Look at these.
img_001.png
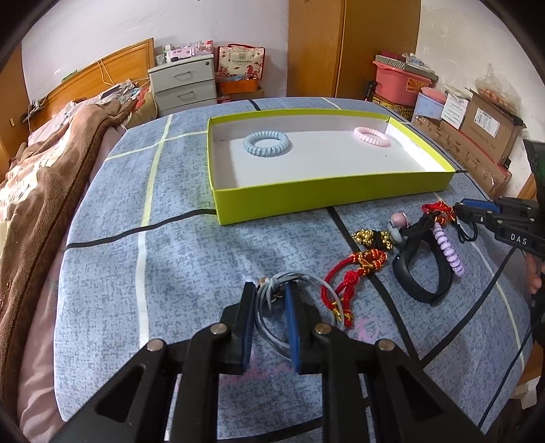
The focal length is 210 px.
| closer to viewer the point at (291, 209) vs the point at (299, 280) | the point at (299, 280) |
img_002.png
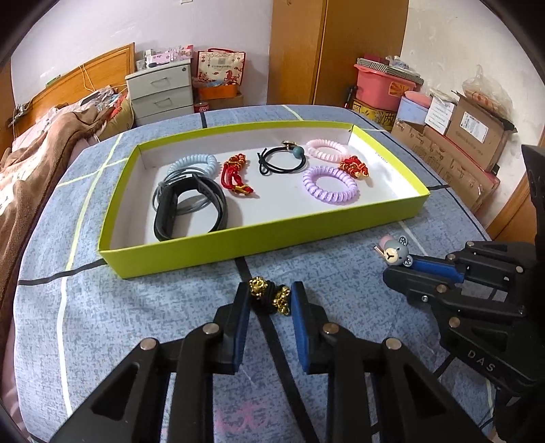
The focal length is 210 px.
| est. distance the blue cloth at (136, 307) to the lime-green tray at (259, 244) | 93mm |
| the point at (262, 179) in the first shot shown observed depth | 191mm |
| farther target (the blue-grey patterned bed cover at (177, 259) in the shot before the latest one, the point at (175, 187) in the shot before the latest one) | the point at (175, 187) in the shot before the latest one |
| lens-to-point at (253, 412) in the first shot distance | 80mm |
